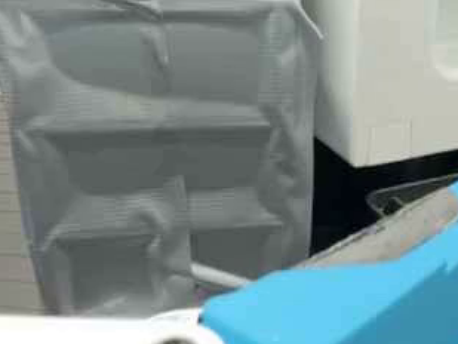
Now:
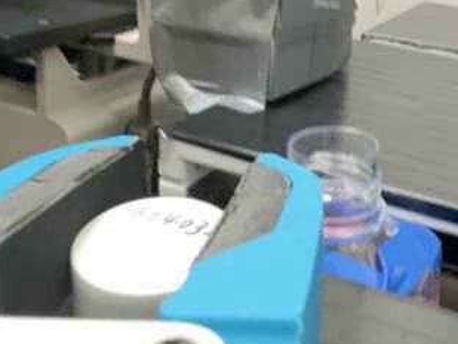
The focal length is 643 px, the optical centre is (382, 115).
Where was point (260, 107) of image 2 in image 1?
out of view
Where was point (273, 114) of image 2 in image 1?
out of view
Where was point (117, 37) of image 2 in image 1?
out of view
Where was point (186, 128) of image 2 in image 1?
out of view
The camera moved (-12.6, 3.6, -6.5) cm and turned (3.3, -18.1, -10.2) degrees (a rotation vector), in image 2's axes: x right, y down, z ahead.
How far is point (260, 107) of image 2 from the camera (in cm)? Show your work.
Same point in image 1: out of view, so can't triangulate
Estimated depth ≈ 36.1 cm
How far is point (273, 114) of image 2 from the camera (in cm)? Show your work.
Same point in image 1: out of view, so can't triangulate
Estimated depth ≈ 35.6 cm
